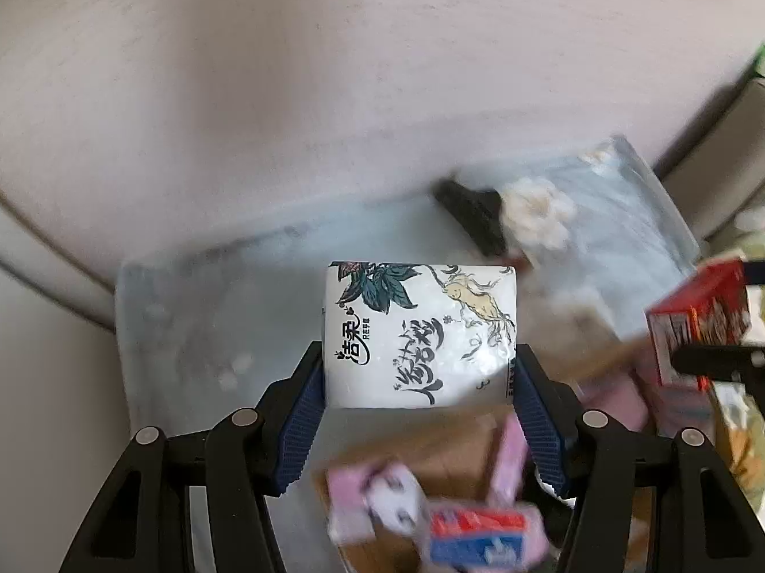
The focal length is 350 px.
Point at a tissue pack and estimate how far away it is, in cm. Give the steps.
Position in the image: (421, 334)
Edges: (323, 334), (516, 340)
Size in pixels = √((516 − 323)² + (340 − 334)²) = 193 px
Actual size ≈ 6.1 cm
Distance = focal length × actual size ÷ size in pixels = 350 × 6.1 ÷ 193 = 11.1 cm
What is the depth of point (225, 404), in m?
0.280
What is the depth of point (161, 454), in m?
0.061
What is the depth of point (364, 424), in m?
0.300
